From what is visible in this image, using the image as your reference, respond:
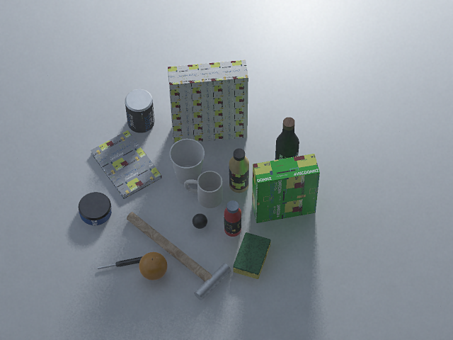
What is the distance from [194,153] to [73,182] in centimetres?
33.1

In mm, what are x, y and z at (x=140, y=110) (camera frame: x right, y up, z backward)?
(-227, 158, -3420)

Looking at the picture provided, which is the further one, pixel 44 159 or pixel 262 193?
pixel 44 159

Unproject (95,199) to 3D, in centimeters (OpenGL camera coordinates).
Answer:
(-33.9, -7.6, -336.2)

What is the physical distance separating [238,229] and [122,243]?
301mm

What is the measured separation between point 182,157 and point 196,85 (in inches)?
9.42

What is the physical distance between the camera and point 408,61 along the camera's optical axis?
3.635m

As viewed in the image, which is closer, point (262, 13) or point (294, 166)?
point (294, 166)

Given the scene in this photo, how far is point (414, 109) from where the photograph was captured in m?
3.549

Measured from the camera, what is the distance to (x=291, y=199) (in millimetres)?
3292

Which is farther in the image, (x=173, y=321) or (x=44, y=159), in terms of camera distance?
(x=44, y=159)

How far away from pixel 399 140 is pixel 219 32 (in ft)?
2.002

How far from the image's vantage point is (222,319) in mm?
3219

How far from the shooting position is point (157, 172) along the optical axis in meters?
3.428

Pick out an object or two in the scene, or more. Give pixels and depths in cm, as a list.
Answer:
- can (95,208): 334.8 cm
- bottle (238,171): 332.1 cm

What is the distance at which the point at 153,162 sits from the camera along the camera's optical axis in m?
3.462

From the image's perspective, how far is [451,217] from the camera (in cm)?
336.8

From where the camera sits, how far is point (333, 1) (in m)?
3.750
